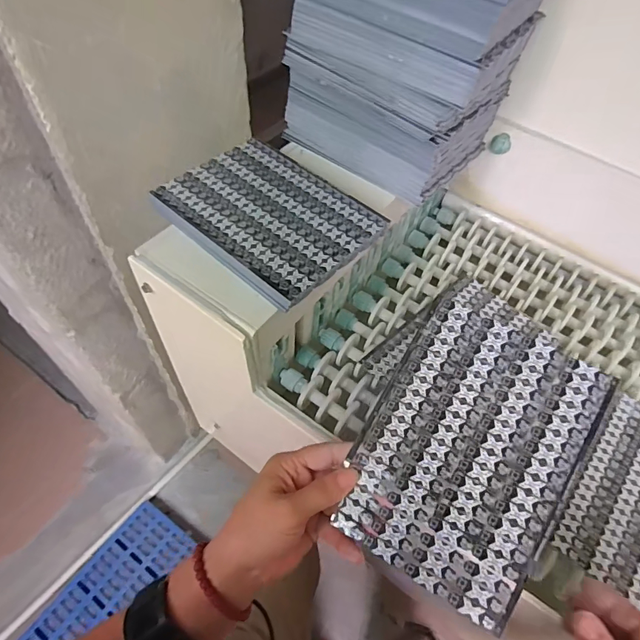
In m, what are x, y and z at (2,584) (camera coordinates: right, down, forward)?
(-0.802, 0.671, 1.123)

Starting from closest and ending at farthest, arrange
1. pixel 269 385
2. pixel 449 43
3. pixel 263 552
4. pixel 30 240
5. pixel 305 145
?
pixel 263 552, pixel 449 43, pixel 269 385, pixel 305 145, pixel 30 240

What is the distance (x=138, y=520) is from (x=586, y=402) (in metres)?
1.233

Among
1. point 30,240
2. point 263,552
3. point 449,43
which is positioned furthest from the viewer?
point 30,240

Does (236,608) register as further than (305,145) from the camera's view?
No

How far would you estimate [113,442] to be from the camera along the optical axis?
139.3 centimetres

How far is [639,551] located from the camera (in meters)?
0.376

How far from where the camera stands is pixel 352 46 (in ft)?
1.401

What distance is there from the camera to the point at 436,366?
1.119 feet

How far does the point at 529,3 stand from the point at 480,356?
12.60 inches

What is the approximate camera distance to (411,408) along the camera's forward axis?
335mm

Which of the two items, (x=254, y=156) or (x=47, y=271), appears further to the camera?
(x=47, y=271)

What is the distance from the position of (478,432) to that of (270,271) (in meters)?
0.217

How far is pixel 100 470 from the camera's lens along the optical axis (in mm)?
1329

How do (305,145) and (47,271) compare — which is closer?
(305,145)

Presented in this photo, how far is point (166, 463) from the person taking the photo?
1304 millimetres

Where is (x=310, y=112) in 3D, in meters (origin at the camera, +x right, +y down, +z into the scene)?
(-0.011, -0.235, 0.510)

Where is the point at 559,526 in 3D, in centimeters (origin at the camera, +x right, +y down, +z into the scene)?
(21.3, 18.4, 38.5)

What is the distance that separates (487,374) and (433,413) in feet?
0.168

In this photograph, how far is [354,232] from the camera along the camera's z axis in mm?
432

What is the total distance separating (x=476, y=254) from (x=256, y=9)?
1.659 ft

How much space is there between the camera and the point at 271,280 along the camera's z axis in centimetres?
39.1

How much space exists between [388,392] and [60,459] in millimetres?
1496
